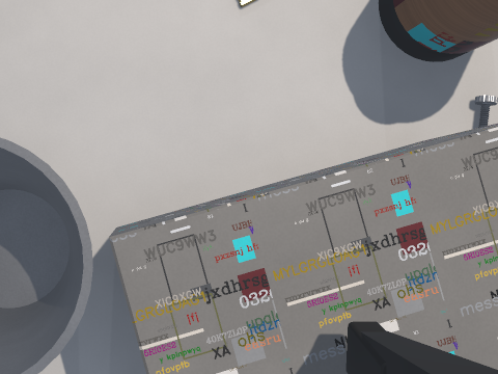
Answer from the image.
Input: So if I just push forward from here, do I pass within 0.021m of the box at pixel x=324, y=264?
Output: no
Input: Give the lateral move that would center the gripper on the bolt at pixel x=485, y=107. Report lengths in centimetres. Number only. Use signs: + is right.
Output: 15.0
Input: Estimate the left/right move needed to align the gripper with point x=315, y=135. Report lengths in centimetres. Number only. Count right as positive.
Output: 7.0
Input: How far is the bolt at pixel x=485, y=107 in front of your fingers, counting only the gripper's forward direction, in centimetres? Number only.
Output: 12.4
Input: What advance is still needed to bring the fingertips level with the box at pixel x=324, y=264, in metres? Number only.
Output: 0.017
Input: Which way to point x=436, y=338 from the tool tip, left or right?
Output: right
